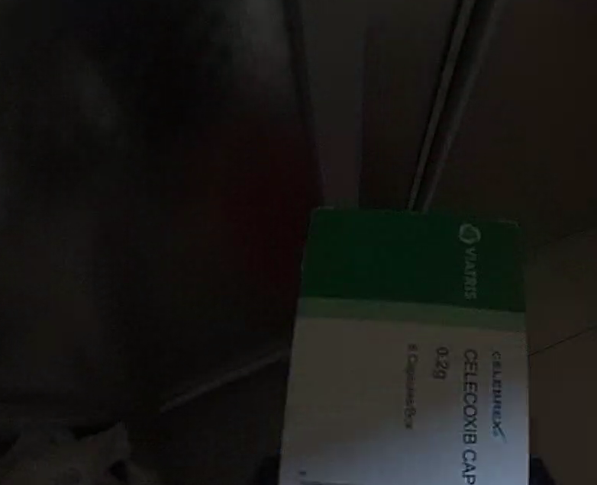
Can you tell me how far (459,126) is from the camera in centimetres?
22.2

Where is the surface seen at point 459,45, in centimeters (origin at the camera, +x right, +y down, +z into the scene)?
(5.6, -7.8, 15.9)

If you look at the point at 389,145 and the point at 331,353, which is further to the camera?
the point at 389,145

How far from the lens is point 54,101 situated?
0.110 metres

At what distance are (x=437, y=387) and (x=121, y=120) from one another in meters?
0.114

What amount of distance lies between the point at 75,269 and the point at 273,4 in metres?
0.148

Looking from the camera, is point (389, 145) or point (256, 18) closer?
point (256, 18)

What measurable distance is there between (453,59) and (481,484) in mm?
154

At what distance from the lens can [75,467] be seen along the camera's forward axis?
0.459 m

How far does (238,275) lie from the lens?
0.305 meters

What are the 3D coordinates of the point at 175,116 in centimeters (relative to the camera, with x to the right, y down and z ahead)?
(-4.0, -4.0, 14.0)

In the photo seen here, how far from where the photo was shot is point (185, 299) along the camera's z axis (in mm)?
305

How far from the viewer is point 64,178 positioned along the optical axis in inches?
5.52

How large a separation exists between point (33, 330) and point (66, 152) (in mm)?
150

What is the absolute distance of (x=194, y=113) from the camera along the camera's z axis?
142mm

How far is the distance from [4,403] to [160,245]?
0.229 metres

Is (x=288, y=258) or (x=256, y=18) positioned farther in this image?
(x=288, y=258)

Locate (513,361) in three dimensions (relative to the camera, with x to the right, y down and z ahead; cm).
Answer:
(4.8, 2.6, 9.3)

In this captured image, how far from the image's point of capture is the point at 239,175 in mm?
192

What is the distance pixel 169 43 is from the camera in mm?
110

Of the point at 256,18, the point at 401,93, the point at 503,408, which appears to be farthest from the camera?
the point at 401,93

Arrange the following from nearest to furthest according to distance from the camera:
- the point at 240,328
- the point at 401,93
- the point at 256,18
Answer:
the point at 256,18 → the point at 401,93 → the point at 240,328

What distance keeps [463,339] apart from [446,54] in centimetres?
11.8
